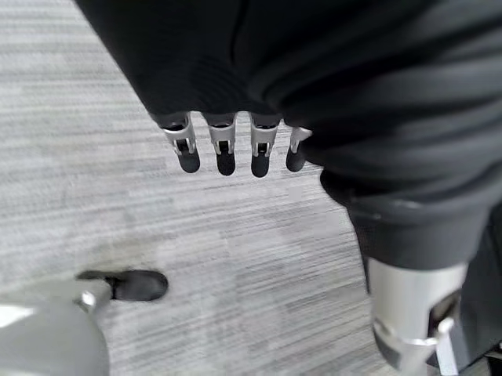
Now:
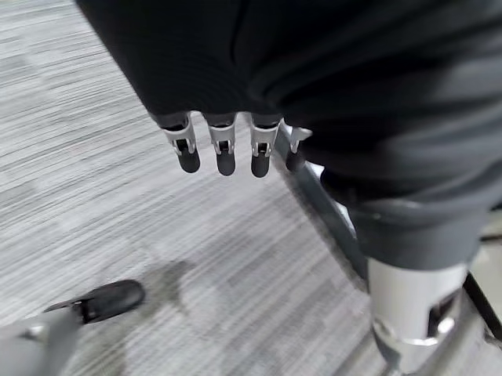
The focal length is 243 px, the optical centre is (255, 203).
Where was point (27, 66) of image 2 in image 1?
hidden
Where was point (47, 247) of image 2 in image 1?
[156, 217]
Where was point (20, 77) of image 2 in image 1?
hidden
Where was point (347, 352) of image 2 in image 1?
out of view
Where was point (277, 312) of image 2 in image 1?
[316, 353]
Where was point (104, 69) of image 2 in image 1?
hidden
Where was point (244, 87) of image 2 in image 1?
on the gripper
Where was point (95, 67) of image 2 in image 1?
hidden
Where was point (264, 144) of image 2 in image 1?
on the gripper
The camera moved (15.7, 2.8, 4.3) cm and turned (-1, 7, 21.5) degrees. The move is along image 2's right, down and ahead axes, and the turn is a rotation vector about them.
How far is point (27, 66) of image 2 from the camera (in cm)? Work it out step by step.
Match in image 1: hidden, so can't triangulate
Estimated depth ≈ 57.8 cm
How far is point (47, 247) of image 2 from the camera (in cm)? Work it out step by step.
Match in image 1: (156, 217)
Lens distortion: small
Corrected for the turn = (156, 217) rotated by (1, -7, -21.5) degrees = (133, 256)
Parallax in x = 133 − 47 = 86 px
Pixels from centre = 133 − 255 = -122 px
Depth = (focal length × move right − pixels from centre × move ahead) / parallax = (243 × 15.7 − (-122) × 4.3) / 86 = (3815.1 − (-524.6)) / 86 = 4339.7 / 86 = 50.5 cm
